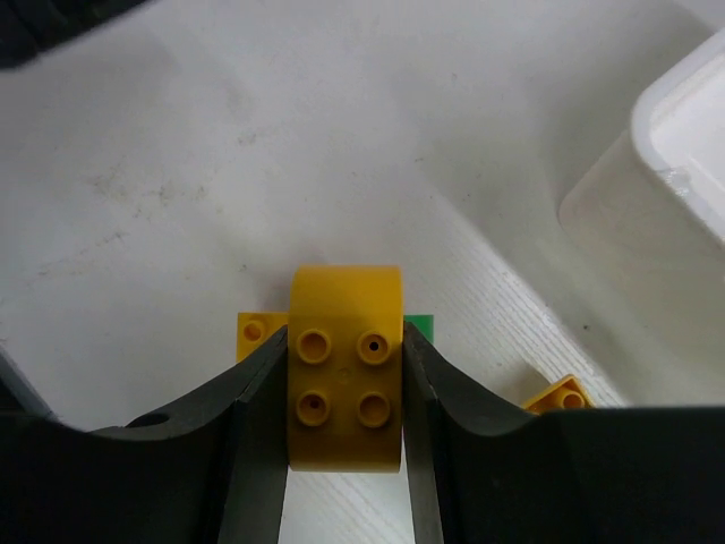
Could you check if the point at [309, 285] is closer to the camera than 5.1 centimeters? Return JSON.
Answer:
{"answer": false}
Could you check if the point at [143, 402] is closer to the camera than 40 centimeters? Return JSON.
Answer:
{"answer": true}
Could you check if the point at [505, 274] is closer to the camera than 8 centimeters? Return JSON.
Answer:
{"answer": false}
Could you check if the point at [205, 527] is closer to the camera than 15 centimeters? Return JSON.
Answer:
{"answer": true}
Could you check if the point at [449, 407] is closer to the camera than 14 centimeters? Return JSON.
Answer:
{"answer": true}
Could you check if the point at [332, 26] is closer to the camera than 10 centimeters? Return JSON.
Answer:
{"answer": false}
